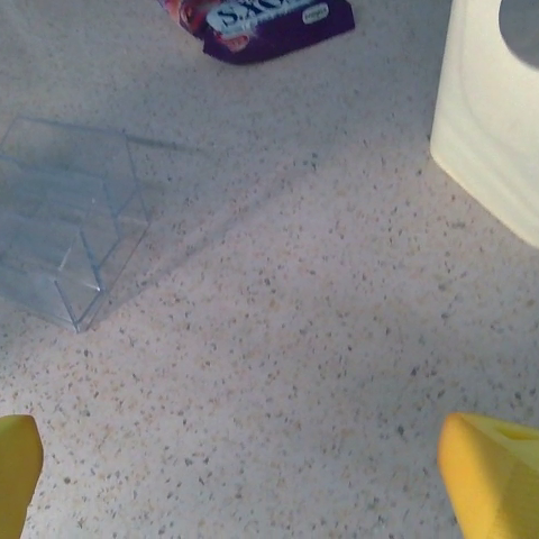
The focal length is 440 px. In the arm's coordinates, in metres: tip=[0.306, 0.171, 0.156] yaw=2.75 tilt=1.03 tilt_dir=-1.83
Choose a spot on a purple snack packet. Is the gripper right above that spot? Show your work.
Purple snack packet: at (264, 17)
Where the gripper would land: (300, 497)
Offset right in the picture ≈ 0.005 m, after correcting for the viewing angle (in raw pixels, the point is left of the landing spot)
Offset up in the picture ≈ 0.342 m
Picture right, in the arm's axes = (cos(yaw), sin(yaw)) = (cos(2.75), sin(2.75)) = (-0.924, 0.382)
Picture up, in the arm's axes = (-sin(yaw), cos(yaw)) = (-0.382, -0.924)
Move = offset right · picture right + offset up · picture up = 0.005 · (-0.924, 0.382) + 0.342 · (-0.382, -0.924) = (-0.135, -0.314) m
New position = tip + move = (0.306, 0.171) + (-0.135, -0.314) = (0.171, -0.143) m
Length of the move = √((-0.135)² + (-0.314)²) = 0.342 m
Lined up (within 0.02 m)? 0.342 ≥ 0.02, so no
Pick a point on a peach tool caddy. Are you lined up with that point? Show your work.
Peach tool caddy: at (517, 124)
Where the gripper would land: (300, 497)
Offset right in the picture ≈ 0.123 m
Offset up in the picture ≈ 0.150 m
Picture right, in the arm's axes = (cos(yaw), sin(yaw)) = (cos(2.75), sin(2.75)) = (-0.924, 0.382)
Picture up, in the arm's axes = (-sin(yaw), cos(yaw)) = (-0.382, -0.924)
Move = offset right · picture right + offset up · picture up = 0.123 · (-0.924, 0.382) + 0.150 · (-0.382, -0.924) = (-0.171, -0.092) m
New position = tip + move = (0.306, 0.171) + (-0.171, -0.092) = (0.135, 0.079) m
Length of the move = √((-0.171)² + (-0.092)²) = 0.194 m
Lined up (within 0.02 m)? 0.194 ≥ 0.02, so no
